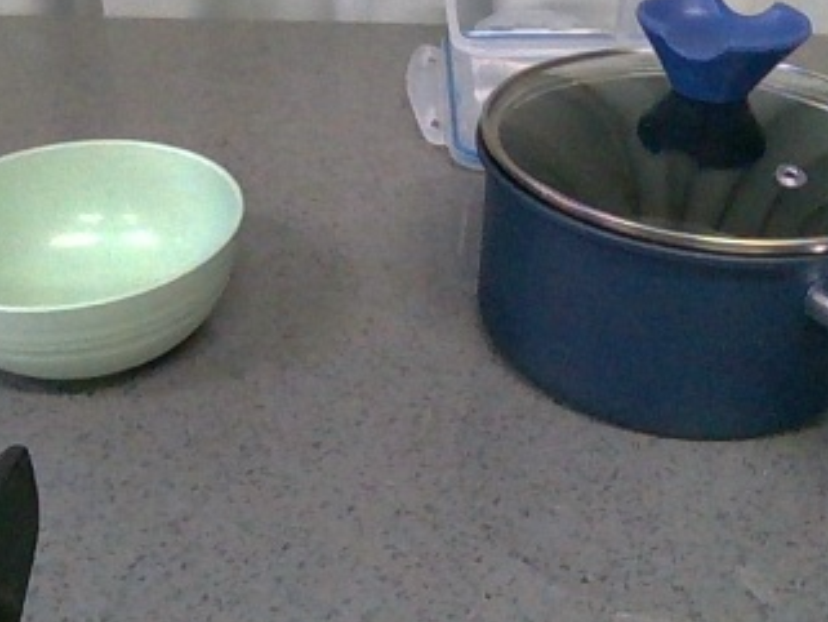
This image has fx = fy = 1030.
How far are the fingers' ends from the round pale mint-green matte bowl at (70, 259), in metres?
around 0.387 m
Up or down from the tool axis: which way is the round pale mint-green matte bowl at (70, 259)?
down
